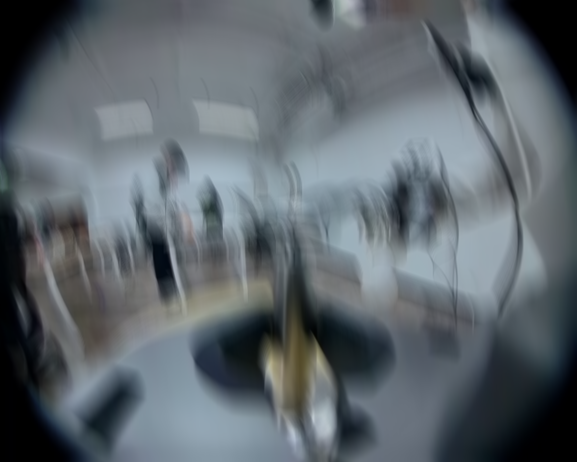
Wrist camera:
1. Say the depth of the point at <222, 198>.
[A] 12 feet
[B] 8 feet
A
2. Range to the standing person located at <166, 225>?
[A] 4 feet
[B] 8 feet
A
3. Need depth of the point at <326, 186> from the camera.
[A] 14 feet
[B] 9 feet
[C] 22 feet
B
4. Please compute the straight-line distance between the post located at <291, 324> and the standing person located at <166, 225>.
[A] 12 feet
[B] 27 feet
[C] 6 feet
C
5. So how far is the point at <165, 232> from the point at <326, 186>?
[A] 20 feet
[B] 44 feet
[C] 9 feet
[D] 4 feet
C
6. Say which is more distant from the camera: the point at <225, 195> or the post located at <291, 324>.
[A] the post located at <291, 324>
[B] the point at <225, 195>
B
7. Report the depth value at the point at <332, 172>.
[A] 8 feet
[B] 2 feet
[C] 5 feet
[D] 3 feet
A
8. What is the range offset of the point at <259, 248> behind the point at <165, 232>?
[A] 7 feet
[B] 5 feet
B
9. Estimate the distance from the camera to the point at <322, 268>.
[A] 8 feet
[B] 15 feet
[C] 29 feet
A
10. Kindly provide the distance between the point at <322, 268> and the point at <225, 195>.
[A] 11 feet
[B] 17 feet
A
